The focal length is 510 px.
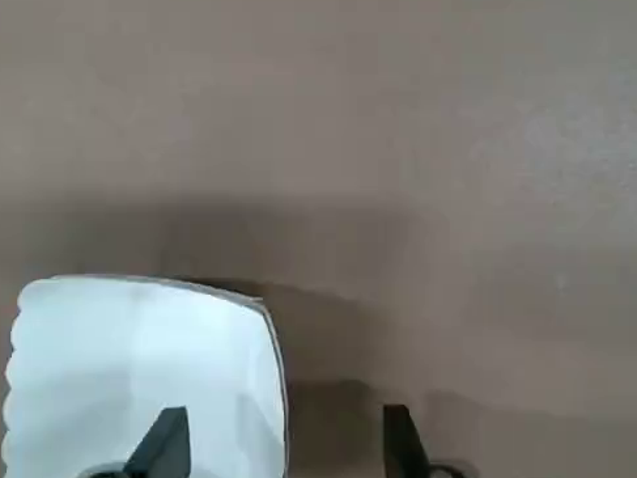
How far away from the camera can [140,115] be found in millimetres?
182

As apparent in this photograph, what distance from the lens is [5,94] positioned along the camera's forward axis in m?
0.189

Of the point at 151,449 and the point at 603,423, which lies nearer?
the point at 151,449

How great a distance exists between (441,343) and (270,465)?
0.069 metres

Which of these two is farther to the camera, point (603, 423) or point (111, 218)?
point (111, 218)

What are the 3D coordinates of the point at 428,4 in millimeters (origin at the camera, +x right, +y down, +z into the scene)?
(36, -76, 164)

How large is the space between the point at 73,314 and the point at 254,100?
0.096 m

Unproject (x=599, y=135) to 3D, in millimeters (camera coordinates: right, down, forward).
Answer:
(89, -33, 159)

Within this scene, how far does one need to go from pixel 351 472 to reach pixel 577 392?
8.2 cm

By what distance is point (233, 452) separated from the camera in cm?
16.6

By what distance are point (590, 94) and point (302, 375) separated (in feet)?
0.434

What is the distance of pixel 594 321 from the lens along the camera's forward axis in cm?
16.4

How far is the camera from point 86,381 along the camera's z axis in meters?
0.171

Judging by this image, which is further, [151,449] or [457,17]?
[457,17]

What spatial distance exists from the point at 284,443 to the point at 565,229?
11.4 cm

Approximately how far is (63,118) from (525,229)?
0.168 m

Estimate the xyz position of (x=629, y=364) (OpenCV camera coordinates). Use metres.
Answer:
(0.101, 0.041, 0.163)

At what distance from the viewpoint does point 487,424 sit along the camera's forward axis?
17.2 centimetres

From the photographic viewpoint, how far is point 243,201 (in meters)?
0.178

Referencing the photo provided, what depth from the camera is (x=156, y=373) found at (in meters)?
0.169

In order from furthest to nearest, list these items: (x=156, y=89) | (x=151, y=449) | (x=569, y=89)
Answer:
(x=156, y=89), (x=569, y=89), (x=151, y=449)

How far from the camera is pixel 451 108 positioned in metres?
0.165

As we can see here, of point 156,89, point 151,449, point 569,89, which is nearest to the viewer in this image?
point 151,449
